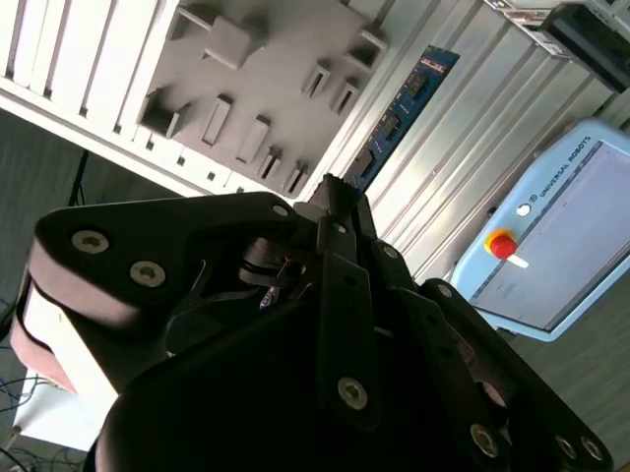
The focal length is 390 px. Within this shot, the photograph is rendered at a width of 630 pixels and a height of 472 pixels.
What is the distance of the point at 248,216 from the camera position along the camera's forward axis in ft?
0.349

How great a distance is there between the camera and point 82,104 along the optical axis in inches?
17.36

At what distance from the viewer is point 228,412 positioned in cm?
6.1

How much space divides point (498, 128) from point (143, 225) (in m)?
0.468

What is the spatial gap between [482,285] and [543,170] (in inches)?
6.76

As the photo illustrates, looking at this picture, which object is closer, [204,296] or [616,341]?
[204,296]

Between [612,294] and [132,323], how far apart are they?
6.908 ft

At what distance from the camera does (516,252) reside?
0.505m

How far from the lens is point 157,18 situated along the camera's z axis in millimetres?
396

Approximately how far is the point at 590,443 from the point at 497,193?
1.506ft

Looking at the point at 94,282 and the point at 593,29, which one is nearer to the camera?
the point at 94,282

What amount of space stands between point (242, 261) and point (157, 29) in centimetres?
38.9

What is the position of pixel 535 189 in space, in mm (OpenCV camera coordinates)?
(260, -51, 453)

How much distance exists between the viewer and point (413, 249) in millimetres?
543

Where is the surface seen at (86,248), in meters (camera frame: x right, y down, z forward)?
(-0.043, 0.003, 0.074)

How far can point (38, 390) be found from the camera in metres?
1.668

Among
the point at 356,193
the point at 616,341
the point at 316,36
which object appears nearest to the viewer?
the point at 356,193

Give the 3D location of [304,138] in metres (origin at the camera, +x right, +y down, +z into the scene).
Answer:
(-0.011, -0.111, 0.456)

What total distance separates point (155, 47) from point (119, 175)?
1066 mm

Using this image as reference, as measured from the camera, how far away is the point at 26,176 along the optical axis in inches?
53.46

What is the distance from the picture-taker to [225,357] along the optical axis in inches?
2.72

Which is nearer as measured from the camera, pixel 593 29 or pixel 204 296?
pixel 204 296

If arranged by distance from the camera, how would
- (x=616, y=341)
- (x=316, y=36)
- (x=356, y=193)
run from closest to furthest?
(x=356, y=193) < (x=316, y=36) < (x=616, y=341)
